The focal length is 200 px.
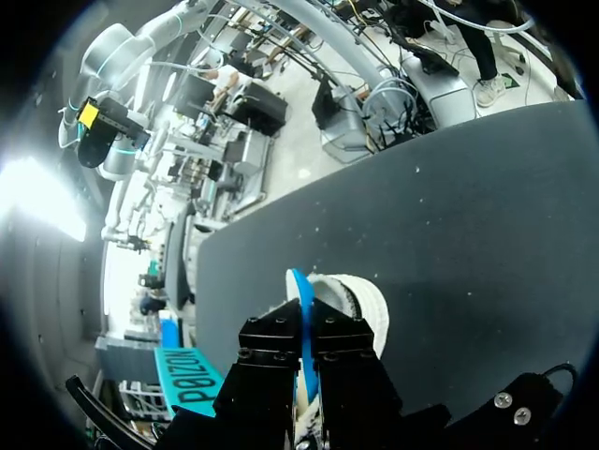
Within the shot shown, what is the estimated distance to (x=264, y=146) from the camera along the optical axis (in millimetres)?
1896

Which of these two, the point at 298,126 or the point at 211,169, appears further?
the point at 211,169

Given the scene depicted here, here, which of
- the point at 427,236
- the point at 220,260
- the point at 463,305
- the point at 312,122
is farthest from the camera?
the point at 312,122

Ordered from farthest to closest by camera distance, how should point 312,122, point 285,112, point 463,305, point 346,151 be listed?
point 285,112 > point 312,122 > point 346,151 > point 463,305

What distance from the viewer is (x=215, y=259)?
0.469 metres

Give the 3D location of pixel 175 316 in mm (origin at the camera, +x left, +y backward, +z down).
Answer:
(877, -1042, 584)

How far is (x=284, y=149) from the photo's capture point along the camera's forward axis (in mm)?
1765

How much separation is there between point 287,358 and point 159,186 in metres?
3.893

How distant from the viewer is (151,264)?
350.6 cm

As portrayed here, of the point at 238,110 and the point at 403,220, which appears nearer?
the point at 403,220

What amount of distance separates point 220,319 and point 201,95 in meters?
2.159

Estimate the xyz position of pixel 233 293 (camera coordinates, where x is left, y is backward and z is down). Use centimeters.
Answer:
(13.8, -35.4, 12.4)

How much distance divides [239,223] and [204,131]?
2165mm

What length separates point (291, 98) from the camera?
196.7 cm

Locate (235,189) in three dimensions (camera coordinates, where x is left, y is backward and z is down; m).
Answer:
(0.808, -2.184, -0.471)

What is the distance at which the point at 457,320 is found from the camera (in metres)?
0.101

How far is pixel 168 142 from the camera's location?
1531 millimetres

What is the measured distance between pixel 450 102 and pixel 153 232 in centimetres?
492.7

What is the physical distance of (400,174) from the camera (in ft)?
0.534

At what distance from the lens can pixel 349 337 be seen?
74mm

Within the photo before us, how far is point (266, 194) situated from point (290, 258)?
1.637 m

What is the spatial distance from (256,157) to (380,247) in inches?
73.73

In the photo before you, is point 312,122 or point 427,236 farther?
point 312,122
